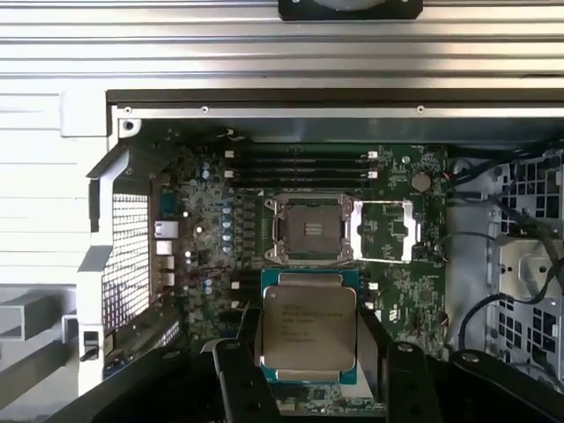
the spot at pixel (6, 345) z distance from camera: 401 mm
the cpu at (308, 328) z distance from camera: 159 mm
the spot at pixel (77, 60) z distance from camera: 394 mm
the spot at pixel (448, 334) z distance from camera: 390 mm
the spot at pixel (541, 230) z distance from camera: 303 mm
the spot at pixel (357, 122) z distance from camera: 246 mm
